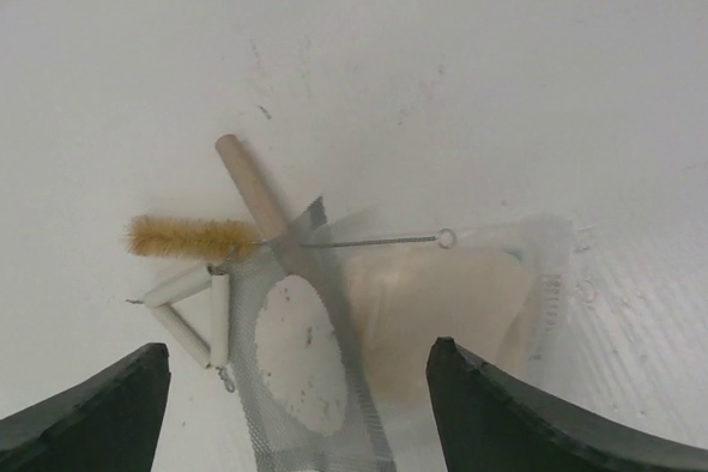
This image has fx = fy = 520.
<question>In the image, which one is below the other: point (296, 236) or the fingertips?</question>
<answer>The fingertips.</answer>
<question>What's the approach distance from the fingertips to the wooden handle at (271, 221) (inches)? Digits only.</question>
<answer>5.0</answer>
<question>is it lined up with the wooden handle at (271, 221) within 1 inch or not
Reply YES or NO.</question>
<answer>NO.</answer>
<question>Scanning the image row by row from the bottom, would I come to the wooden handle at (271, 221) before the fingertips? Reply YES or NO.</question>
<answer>NO.</answer>
